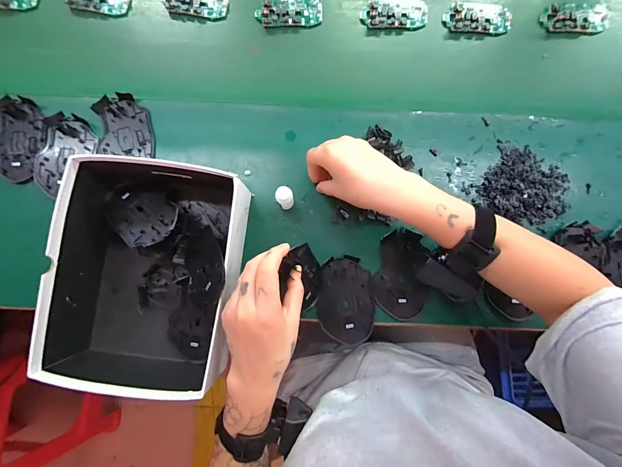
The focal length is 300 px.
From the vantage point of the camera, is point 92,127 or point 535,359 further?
point 92,127

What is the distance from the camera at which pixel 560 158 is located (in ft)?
1.421

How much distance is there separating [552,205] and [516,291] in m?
0.190

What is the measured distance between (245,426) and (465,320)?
0.306 m

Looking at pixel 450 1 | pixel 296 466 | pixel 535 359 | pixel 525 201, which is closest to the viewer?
pixel 296 466

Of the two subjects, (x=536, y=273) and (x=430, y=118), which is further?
(x=430, y=118)

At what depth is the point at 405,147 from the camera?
1.401 feet

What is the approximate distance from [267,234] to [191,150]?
160 mm

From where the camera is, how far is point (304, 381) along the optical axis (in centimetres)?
50.7

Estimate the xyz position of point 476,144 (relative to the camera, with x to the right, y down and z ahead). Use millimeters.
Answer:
(235, -126, 431)

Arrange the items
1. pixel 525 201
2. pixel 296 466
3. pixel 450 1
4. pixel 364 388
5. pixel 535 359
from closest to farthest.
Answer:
pixel 296 466 < pixel 535 359 < pixel 364 388 < pixel 525 201 < pixel 450 1

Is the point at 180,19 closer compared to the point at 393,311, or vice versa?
the point at 393,311

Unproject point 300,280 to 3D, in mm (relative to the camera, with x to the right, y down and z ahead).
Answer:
(-11, 52, 333)

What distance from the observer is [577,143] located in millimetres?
435

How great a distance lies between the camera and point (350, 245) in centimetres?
41.6

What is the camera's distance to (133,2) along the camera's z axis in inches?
18.07

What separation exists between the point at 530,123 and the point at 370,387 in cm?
43.0

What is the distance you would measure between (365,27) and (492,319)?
465 mm

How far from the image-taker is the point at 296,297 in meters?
0.326

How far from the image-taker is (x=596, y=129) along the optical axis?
44.0 cm

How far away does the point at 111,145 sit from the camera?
424mm

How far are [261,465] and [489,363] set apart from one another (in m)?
0.427

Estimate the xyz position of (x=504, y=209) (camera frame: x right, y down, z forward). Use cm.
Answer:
(26.5, -3.3, 41.5)
